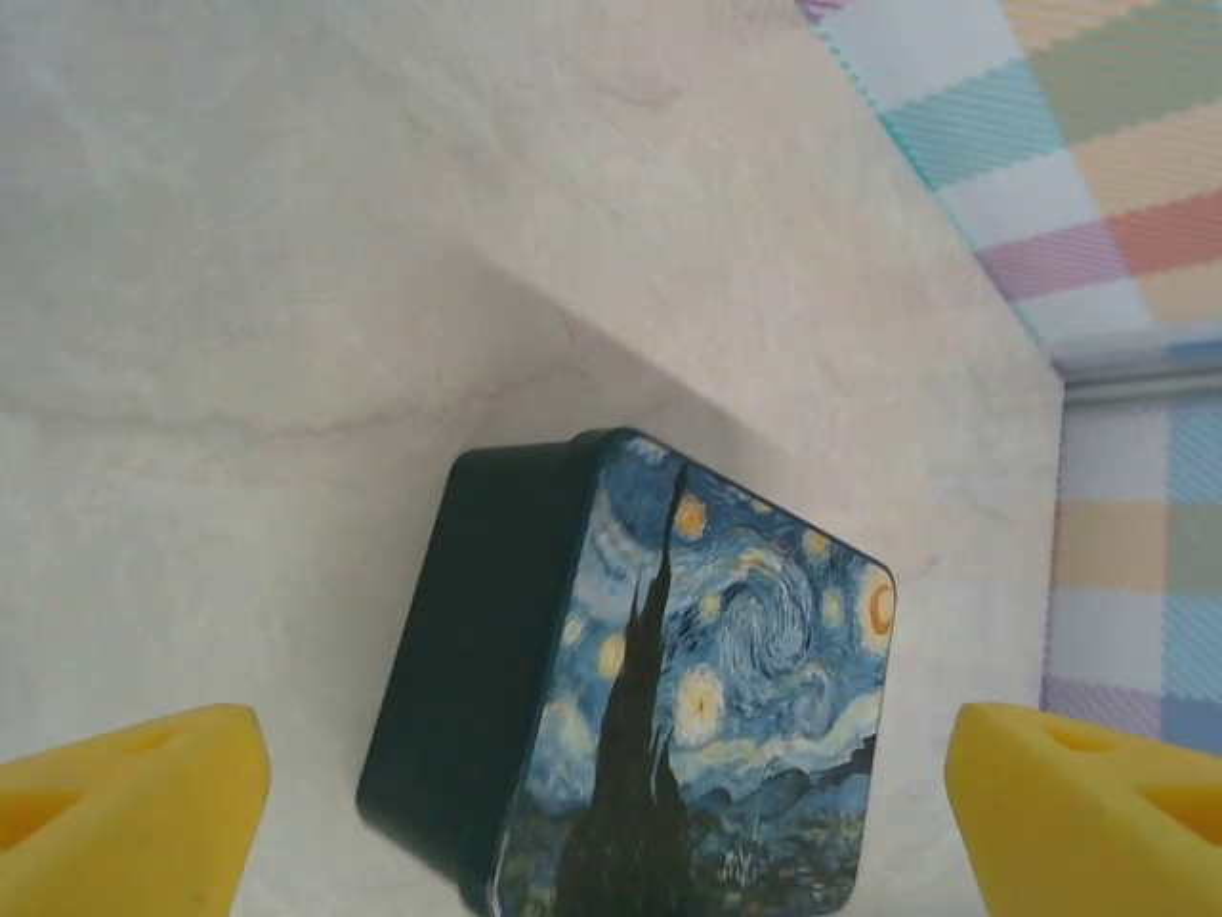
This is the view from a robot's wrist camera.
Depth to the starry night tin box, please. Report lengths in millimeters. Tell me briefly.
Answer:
Close to 199 mm.
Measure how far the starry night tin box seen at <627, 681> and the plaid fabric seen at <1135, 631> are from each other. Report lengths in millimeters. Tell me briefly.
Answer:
~684 mm
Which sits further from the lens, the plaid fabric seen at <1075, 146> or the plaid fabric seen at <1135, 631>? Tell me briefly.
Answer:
Looks like the plaid fabric seen at <1135, 631>.
